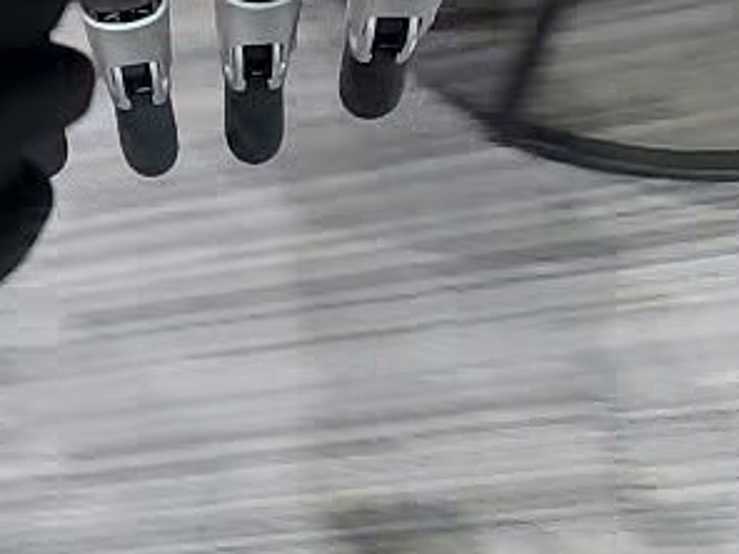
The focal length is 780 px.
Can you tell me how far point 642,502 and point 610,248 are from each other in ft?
0.652

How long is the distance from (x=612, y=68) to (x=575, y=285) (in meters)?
0.208

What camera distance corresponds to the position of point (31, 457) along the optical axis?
0.628 metres

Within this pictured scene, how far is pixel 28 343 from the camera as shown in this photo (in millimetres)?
650

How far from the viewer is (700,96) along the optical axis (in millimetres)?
768

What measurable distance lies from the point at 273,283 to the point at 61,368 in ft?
0.652

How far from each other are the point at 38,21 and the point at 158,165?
148 millimetres

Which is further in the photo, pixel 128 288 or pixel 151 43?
pixel 128 288

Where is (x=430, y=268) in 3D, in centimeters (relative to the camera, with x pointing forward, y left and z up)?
(70.6, -4.9, 0.8)

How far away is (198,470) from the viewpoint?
64.4cm

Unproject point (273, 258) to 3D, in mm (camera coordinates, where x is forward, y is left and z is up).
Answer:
(694, 83, 16)

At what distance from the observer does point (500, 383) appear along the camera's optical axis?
688mm

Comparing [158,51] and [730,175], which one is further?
[730,175]

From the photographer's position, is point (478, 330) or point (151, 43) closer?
point (151, 43)

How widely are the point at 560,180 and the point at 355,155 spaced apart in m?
0.174

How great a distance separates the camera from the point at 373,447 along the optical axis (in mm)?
665

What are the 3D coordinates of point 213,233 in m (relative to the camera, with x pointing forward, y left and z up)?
(0.693, 0.137, 0.038)

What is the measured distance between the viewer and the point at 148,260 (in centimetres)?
68.1

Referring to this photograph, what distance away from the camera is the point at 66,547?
616mm

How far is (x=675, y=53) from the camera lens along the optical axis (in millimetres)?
778

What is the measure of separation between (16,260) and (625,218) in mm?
712
